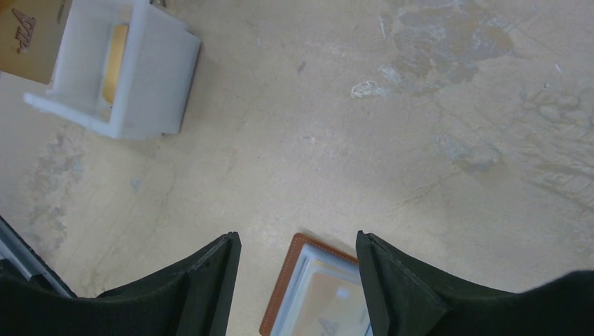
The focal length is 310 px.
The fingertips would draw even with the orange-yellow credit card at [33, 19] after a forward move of 0.184 metres.
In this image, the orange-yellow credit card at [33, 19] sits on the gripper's left.
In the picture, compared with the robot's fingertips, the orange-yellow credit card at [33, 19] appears higher.
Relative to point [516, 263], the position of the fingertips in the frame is higher.
